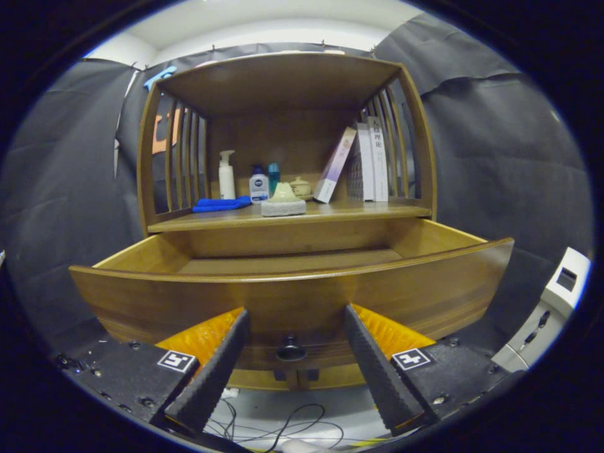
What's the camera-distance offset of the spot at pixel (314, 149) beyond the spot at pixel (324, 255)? 18.4 cm
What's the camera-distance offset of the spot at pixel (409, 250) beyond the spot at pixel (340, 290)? 23.8 cm
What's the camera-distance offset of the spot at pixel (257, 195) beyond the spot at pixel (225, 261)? 19.3 cm
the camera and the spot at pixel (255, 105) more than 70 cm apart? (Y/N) N
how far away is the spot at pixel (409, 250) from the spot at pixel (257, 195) 46.3 cm
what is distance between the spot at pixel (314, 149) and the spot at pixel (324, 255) 40.6 cm
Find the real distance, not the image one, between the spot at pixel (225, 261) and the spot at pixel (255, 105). 54.1 cm
